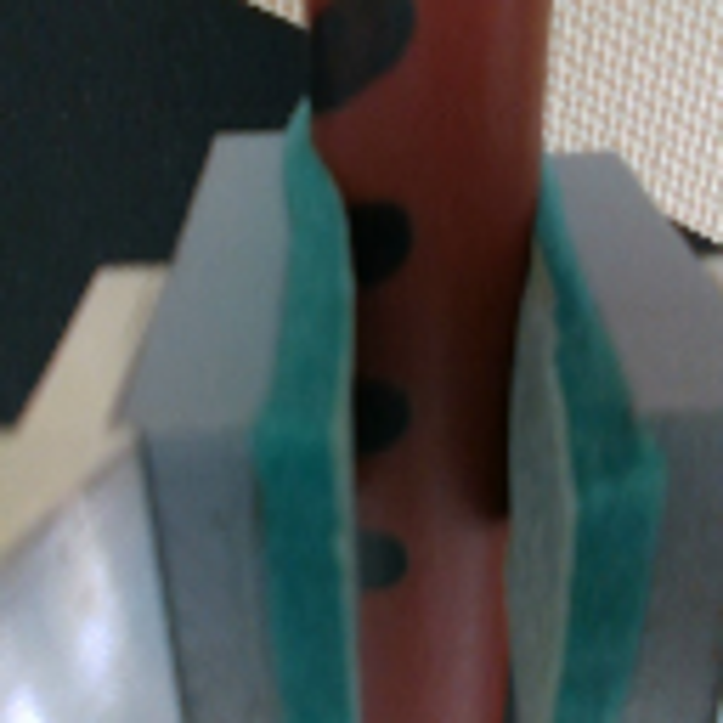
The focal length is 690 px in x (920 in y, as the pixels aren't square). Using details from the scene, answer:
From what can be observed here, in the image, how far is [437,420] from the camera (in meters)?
0.081

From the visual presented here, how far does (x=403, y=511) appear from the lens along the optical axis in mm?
85

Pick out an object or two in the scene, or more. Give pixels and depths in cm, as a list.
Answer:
- brown sausage [454, 144]: 7.1 cm

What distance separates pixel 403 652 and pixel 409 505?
0.017 metres

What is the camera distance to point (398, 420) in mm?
81

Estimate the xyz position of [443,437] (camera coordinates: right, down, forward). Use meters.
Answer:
(0.010, 0.006, 0.082)

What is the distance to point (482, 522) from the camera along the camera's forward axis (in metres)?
0.087

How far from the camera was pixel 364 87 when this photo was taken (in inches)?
2.78

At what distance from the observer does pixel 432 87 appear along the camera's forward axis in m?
0.069

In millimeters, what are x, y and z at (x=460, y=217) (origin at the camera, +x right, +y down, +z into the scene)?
(11, -12, 74)

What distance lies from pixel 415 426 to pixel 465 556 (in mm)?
16

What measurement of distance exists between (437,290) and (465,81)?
0.017 meters

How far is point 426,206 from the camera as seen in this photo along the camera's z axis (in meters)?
0.073

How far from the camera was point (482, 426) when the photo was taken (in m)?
0.083
